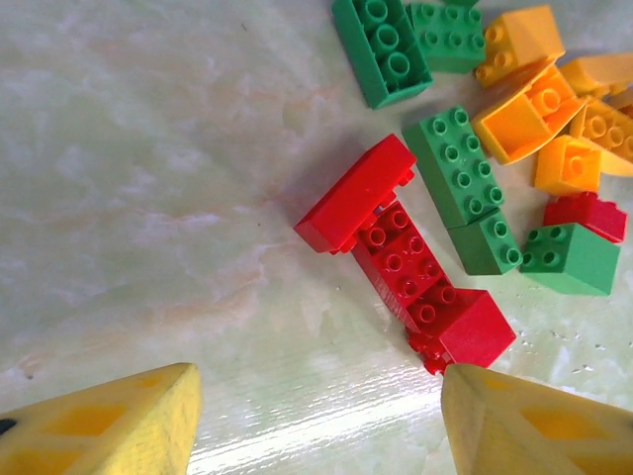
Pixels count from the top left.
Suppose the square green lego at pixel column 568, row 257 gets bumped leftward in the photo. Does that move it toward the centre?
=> yes
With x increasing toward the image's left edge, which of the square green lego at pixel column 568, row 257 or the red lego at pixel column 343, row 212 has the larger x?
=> the red lego
